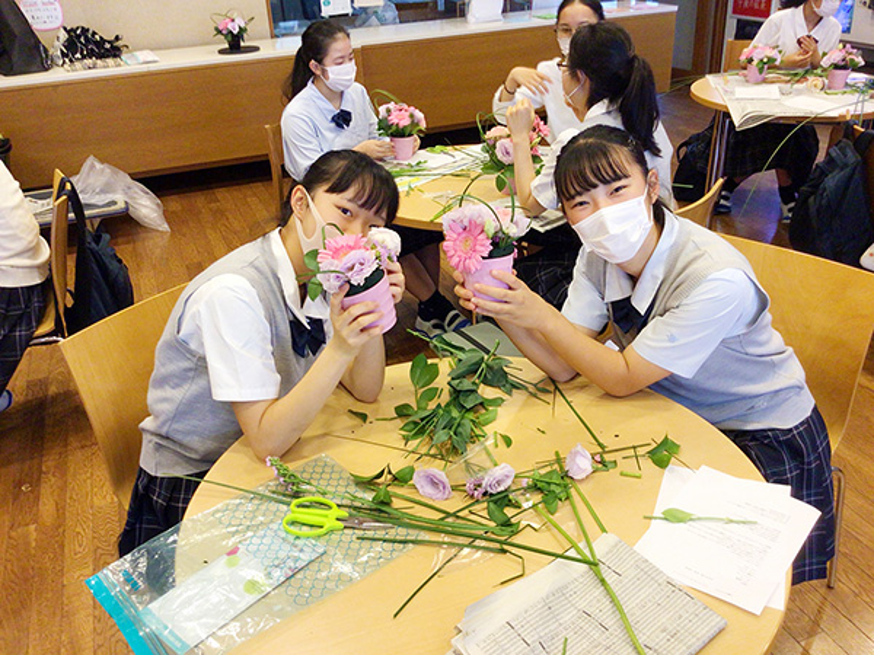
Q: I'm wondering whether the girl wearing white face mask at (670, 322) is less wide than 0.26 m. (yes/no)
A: No
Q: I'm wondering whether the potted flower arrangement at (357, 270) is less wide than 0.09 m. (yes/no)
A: No
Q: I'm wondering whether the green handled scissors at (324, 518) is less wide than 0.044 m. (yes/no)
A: No
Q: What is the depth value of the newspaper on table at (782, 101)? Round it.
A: 3.9 m
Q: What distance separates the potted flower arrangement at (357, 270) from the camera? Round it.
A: 1.8 m
